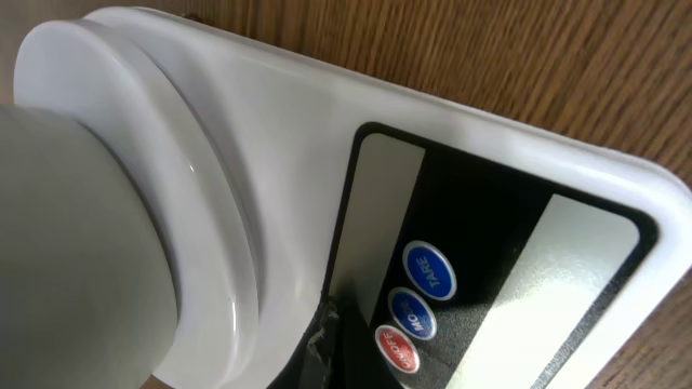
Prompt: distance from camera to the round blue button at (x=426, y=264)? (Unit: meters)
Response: 0.079 meters

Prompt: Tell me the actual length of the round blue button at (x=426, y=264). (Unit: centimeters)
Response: 1.5 centimeters

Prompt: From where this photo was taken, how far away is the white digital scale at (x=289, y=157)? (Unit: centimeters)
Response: 8.8 centimeters

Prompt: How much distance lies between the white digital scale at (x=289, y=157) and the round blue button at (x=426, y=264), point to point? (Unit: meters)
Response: 0.042 meters

